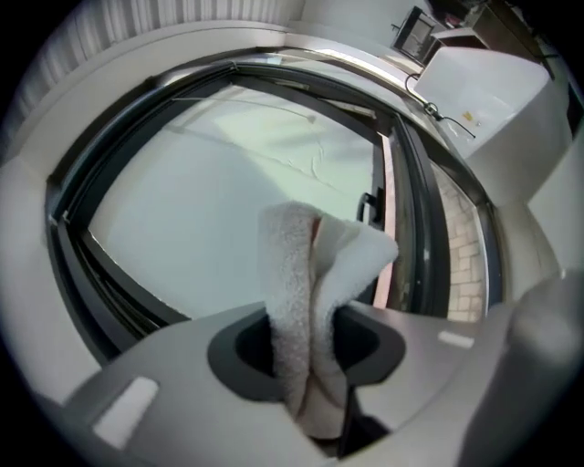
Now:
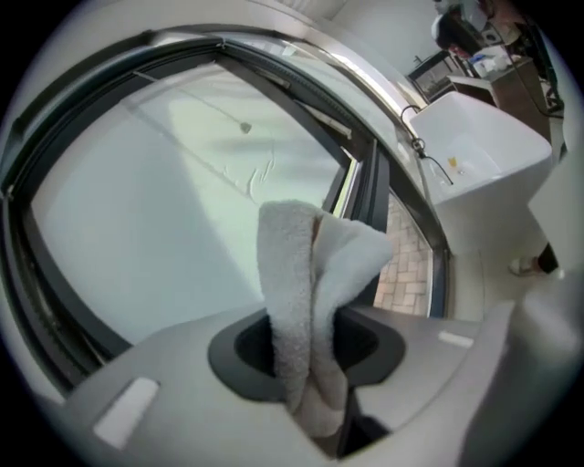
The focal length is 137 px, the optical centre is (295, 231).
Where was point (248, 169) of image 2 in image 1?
[307, 158]
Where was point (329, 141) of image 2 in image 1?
[359, 125]
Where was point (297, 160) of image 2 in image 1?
[340, 146]
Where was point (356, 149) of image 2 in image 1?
[382, 126]
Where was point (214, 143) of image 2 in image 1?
[272, 142]
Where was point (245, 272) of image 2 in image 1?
hidden
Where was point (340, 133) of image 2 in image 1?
[366, 115]
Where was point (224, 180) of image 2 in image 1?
[293, 169]
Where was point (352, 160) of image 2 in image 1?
[382, 136]
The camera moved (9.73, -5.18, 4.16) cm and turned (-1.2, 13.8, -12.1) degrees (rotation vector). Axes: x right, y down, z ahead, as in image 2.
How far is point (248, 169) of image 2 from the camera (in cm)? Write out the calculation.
Same point in image 1: (307, 158)
Lens distortion: too large to triangulate
Depth ~ 28.4 cm
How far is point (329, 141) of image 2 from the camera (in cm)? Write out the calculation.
Same point in image 1: (359, 125)
Lens distortion: too large to triangulate
Depth ~ 45.8 cm
